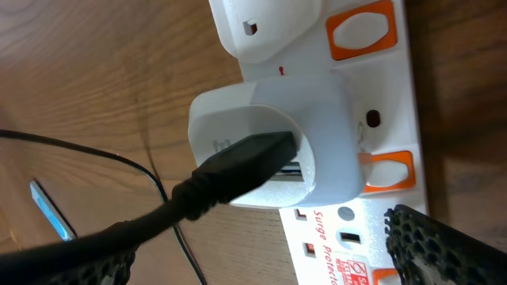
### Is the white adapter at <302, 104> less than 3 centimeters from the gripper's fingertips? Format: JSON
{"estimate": false}

